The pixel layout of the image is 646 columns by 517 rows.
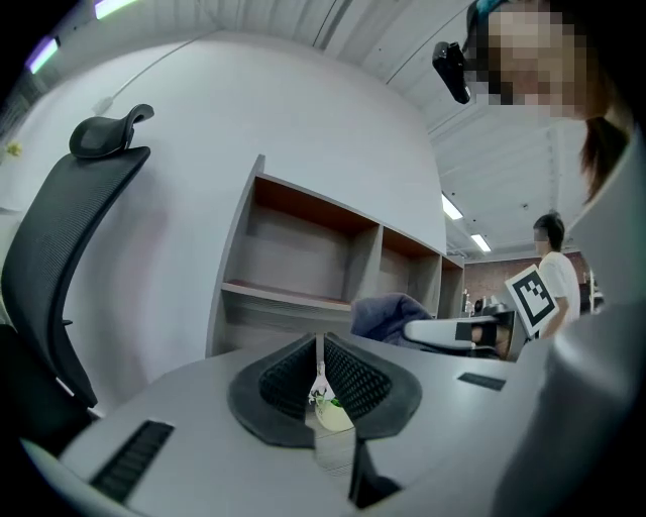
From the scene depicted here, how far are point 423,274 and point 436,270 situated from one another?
55mm

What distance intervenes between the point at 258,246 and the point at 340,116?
669mm

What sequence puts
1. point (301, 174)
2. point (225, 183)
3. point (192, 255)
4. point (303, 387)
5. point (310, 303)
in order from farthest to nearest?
point (301, 174) → point (225, 183) → point (192, 255) → point (310, 303) → point (303, 387)

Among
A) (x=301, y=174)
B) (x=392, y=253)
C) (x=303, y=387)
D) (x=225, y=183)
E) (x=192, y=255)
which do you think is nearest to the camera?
(x=303, y=387)

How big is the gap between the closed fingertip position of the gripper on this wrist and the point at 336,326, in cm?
35.0

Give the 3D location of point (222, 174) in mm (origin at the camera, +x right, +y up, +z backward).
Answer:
(-271, 231, -345)

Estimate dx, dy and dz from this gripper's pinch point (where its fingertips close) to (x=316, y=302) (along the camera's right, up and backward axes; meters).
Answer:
(-0.017, -0.029, -0.166)

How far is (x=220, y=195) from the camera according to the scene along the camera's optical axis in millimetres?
342

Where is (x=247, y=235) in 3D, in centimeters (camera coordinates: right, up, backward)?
(-18.4, 5.6, -35.9)

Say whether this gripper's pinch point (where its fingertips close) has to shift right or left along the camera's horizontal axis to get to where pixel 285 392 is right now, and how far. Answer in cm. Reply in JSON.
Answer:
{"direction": "left", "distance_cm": 2.9}

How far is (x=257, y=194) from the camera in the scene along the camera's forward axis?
1.051 ft

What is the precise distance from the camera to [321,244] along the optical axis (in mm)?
437

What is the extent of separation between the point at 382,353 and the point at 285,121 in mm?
668

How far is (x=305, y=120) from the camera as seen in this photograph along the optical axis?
46.0 centimetres

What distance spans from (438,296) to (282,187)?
22.47 inches

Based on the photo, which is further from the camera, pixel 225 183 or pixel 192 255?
pixel 225 183

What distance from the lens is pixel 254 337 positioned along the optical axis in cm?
33.8

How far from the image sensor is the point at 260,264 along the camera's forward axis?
0.37 metres

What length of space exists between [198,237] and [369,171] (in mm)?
624

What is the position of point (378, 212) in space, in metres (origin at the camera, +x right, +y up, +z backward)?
(0.211, 0.170, -0.534)

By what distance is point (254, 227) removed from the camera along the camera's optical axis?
36.8 cm

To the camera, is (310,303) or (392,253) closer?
(310,303)

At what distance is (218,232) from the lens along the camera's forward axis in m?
0.34

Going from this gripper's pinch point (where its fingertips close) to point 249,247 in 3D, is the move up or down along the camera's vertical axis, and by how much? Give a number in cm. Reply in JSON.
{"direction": "up", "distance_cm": 7.9}

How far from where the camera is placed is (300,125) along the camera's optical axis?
45.0 cm

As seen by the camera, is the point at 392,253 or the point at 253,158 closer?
the point at 253,158

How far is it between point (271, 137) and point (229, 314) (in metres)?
0.53
